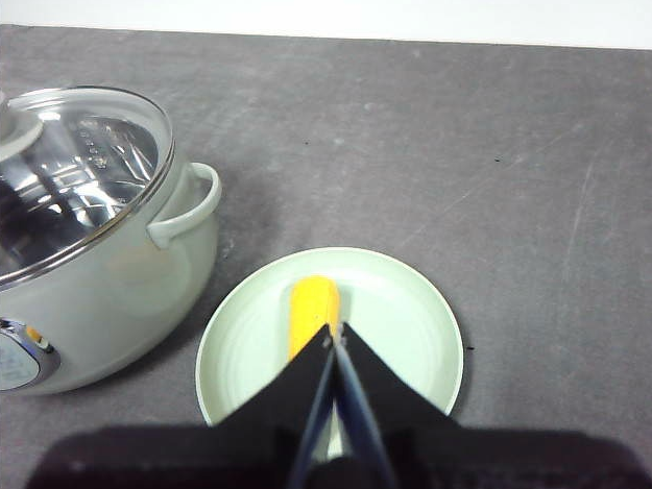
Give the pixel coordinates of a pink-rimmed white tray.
I can't tell, because I don't see any pink-rimmed white tray.

Give a pixel on the corn, and its distance along the optical axis in cm.
(312, 313), 36 centimetres

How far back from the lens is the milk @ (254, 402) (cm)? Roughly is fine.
I can't tell, because I don't see any milk.

What distance separates the spot at pixel (576, 129) from the camera (cm)? Roughly is fine.
About 54 centimetres from the camera.

what is distance of the spot at pixel (284, 471) to the camera
In cm, please. Roughly is fine.
It's 6 centimetres away.

